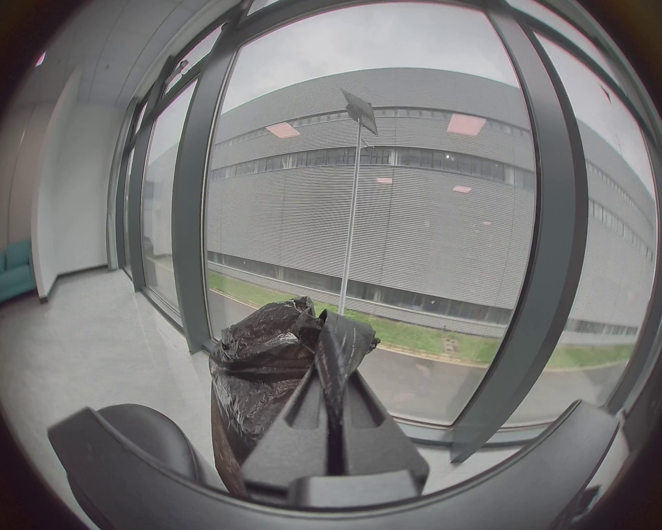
- the spot at (438, 405)-the spot at (216, 155) closer to camera: The spot at (438, 405).
- the spot at (193, 405) distance from lens: 56.0 centimeters.
- the spot at (436, 411) distance to camera: 54.4 centimeters.
- the spot at (402, 424) depth estimate: 59.6 centimeters.
- the spot at (193, 405)–the spot at (216, 155) distance: 123.3 centimeters.
